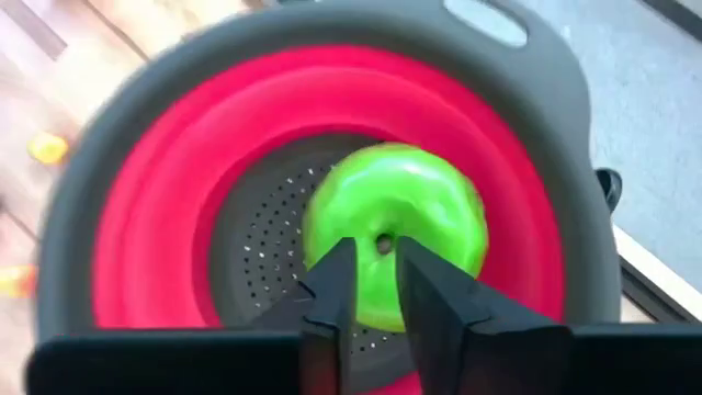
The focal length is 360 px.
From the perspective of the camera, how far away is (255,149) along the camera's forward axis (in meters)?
0.182

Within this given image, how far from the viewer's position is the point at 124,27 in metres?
0.376

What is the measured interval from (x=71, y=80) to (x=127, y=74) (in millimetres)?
62

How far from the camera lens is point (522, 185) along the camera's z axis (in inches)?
5.50

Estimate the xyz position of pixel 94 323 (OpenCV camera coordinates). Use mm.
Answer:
(-96, 48, 134)

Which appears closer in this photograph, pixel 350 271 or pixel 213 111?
pixel 350 271

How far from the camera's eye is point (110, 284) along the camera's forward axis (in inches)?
5.59

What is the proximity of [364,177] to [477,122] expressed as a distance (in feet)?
0.173

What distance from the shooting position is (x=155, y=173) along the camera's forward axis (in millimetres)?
151

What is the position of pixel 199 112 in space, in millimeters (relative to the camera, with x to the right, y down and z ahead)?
(-64, -35, 152)

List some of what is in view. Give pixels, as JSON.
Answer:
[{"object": "bright green apple", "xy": [395, 235]}]

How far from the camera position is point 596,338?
0.116 feet

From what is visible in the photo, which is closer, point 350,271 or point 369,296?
point 350,271

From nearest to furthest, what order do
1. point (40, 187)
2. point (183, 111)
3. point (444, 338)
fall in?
1. point (444, 338)
2. point (183, 111)
3. point (40, 187)

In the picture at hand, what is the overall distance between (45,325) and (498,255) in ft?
0.562

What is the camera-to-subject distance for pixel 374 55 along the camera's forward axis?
0.146m

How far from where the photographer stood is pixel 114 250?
0.144 m

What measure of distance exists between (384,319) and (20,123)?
447 millimetres
